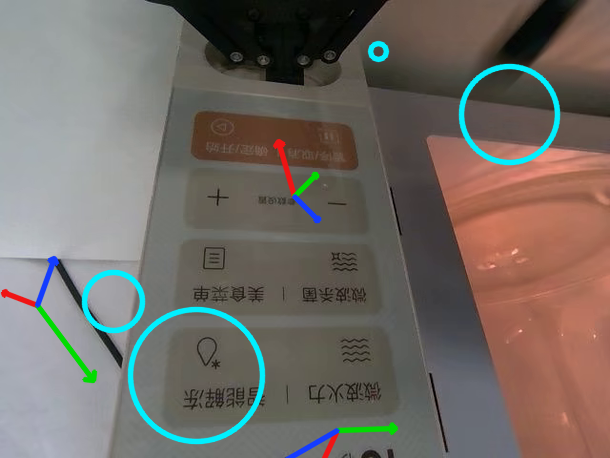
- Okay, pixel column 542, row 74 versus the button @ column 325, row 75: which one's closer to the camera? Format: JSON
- {"value": "button @ column 325, row 75"}
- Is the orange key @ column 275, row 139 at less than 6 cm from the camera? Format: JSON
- {"value": false}
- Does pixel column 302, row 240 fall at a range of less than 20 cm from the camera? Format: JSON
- {"value": true}
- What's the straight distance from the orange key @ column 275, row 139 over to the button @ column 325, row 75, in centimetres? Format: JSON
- {"value_cm": 3.8}
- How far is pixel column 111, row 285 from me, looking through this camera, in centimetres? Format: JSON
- {"value_cm": 38.1}
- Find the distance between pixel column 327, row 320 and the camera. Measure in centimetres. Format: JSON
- {"value_cm": 10.6}
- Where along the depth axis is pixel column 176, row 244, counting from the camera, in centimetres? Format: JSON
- {"value_cm": 10.8}
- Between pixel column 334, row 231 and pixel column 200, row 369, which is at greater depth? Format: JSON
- {"value": "pixel column 334, row 231"}
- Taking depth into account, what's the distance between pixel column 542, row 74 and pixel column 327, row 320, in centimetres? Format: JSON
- {"value_cm": 21.1}
